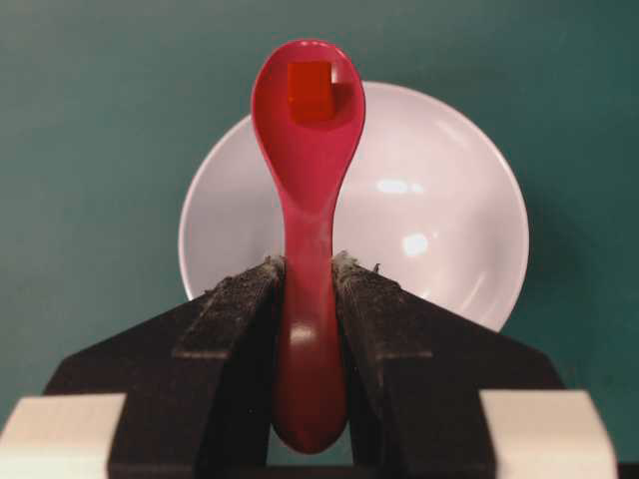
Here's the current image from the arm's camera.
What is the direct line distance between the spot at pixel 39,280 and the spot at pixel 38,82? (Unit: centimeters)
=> 14.2
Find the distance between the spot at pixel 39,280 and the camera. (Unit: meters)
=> 0.363
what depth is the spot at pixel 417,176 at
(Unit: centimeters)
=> 34.0
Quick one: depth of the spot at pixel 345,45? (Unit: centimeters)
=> 41.5
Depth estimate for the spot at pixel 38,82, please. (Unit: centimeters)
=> 42.2
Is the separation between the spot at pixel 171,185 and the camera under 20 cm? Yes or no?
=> No
